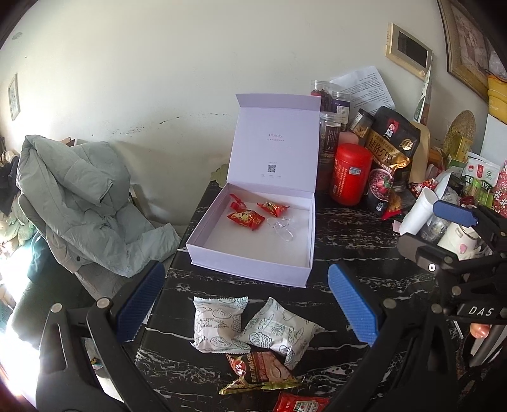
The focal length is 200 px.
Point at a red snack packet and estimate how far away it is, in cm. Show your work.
Location: (272, 208)
Edge pixels: (257, 205), (283, 211)
Apparent span = √((283 − 257)² + (211 − 205)²) = 27 px
Physical span ≈ 6.4 cm
Distance from the camera = focal length × physical span ÷ apparent span = 200 × 6.4 ÷ 27 = 47.4 cm
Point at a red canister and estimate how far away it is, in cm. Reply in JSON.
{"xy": [352, 159], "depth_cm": 41.8}
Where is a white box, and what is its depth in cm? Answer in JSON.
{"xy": [275, 146], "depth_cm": 47.9}
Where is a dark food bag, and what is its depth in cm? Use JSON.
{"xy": [393, 139], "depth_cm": 37.9}
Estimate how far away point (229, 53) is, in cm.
48.2
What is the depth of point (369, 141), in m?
0.49
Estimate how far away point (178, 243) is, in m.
0.74
